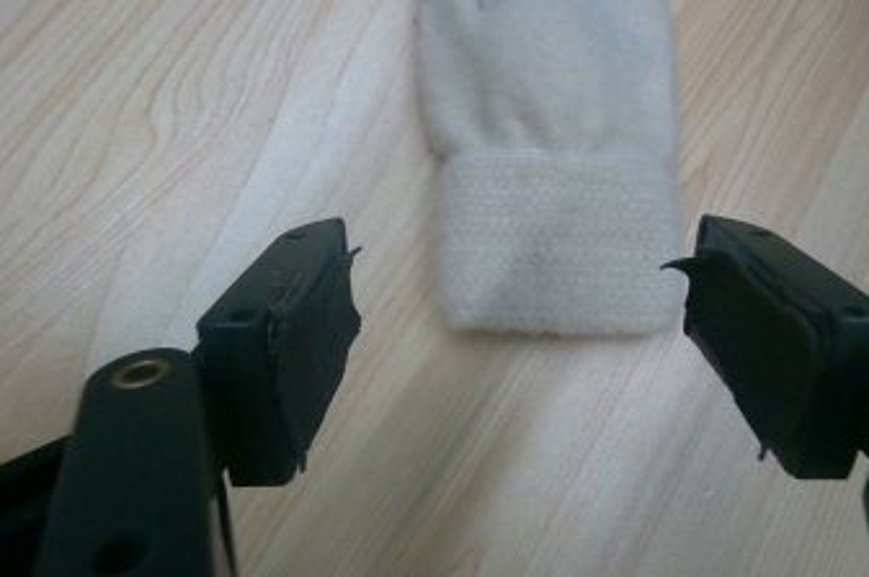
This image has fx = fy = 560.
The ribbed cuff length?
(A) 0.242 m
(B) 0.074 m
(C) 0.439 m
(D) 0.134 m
B
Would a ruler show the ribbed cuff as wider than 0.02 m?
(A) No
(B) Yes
B
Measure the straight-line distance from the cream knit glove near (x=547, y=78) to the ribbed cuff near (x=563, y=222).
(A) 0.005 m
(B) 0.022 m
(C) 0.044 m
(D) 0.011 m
C
